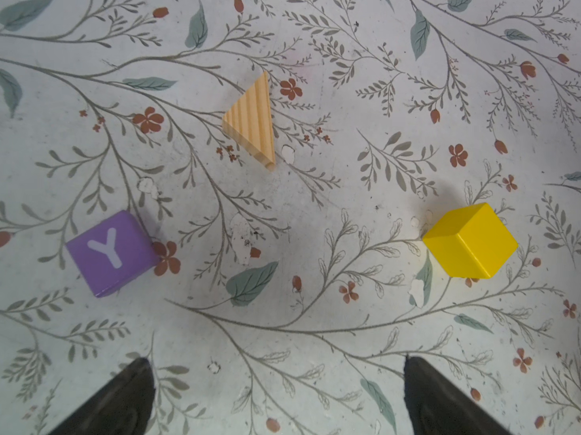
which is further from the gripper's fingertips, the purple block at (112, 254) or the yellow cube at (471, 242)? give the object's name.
The yellow cube.
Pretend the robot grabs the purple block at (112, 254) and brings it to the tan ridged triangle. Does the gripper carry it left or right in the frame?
Right.
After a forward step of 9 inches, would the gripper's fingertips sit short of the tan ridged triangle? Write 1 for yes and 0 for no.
0
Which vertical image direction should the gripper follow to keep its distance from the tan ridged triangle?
Down.
